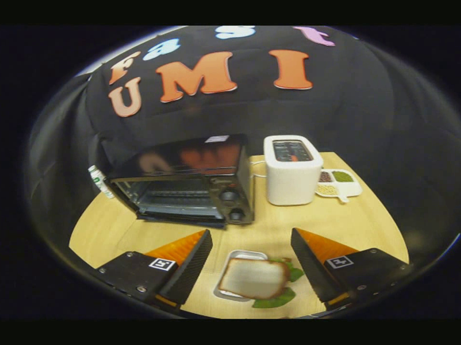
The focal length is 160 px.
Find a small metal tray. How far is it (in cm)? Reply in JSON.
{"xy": [241, 254], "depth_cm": 28.7}
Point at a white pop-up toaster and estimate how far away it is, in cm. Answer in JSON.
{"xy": [293, 158], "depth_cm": 34.4}
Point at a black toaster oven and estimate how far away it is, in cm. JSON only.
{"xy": [195, 195], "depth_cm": 41.9}
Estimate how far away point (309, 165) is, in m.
0.313
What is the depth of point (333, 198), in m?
0.423
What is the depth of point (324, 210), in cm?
38.6
